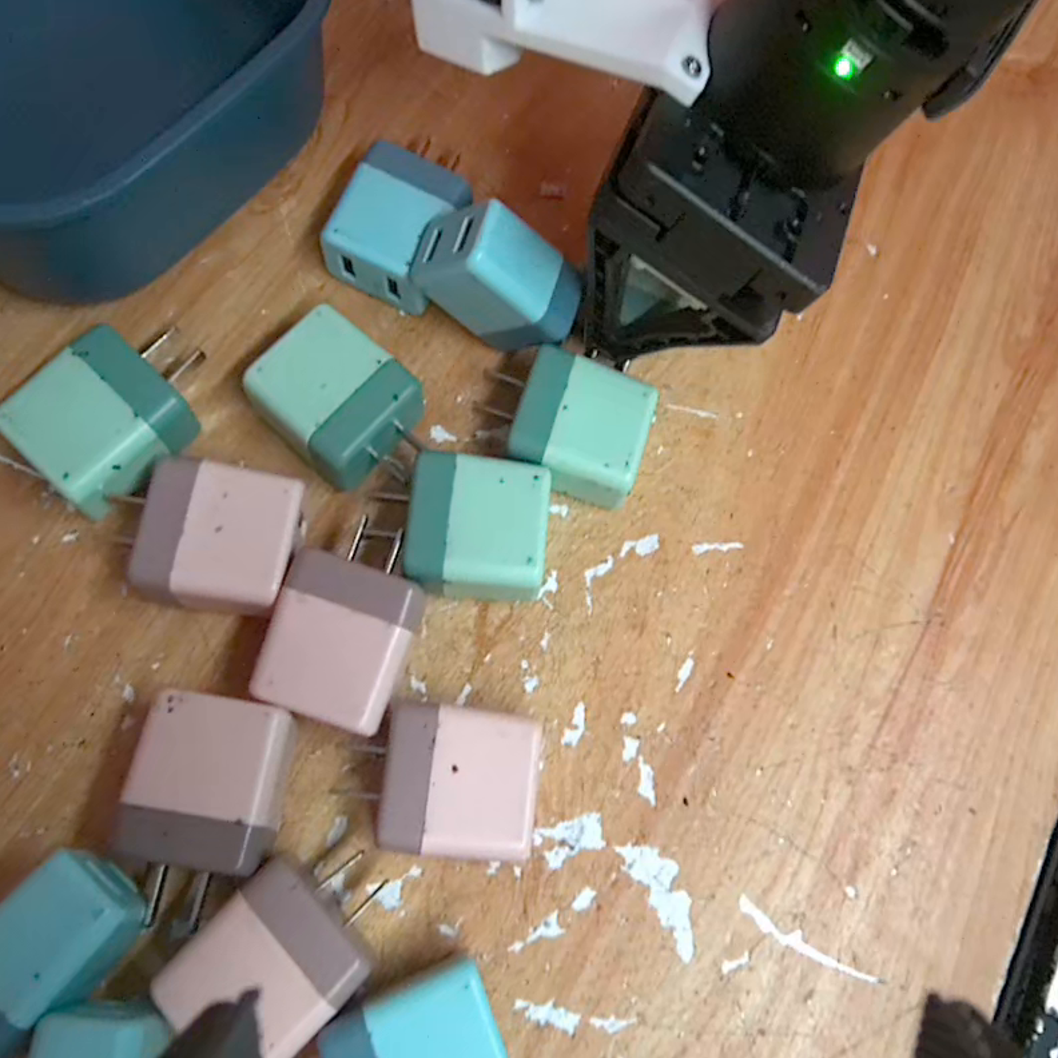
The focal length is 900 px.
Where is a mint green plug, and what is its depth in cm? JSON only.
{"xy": [470, 518], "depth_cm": 28.9}
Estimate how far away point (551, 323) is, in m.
0.31
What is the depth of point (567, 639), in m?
0.31
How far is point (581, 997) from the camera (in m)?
0.28
